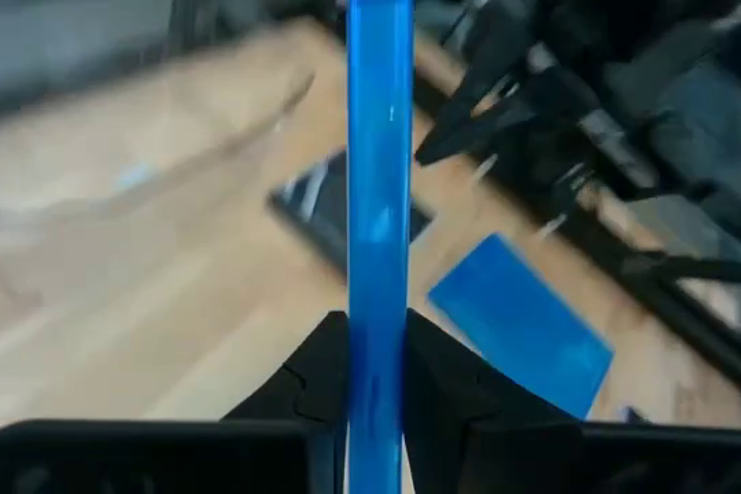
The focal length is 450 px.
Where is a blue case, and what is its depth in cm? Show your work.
Pixel: (535, 342)
Edge pixels: (459, 264), (593, 400)
Size in the image = sqrt((593 - 459)**2 + (400 - 264)**2) = 191 px
Actual size ~ 17.8 cm
Distance = focal length * actual size / size in the image = 450 * 17.8 / 191 = 41.9 cm
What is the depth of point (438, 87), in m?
0.647
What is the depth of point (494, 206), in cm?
55.1
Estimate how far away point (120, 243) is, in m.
0.328
